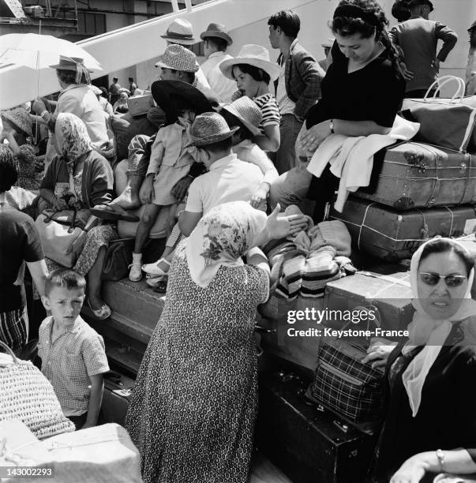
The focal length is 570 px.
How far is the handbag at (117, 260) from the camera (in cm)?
442.2
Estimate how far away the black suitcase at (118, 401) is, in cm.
394.9
